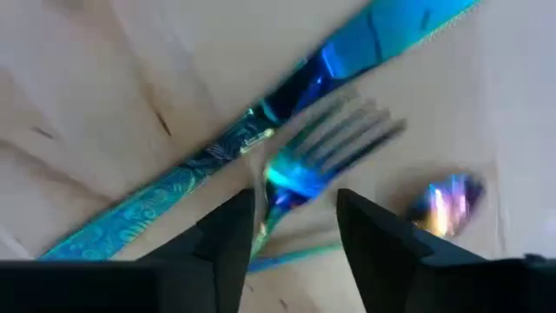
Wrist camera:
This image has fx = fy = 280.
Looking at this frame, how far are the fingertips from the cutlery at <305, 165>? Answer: I estimate 0.7 inches.
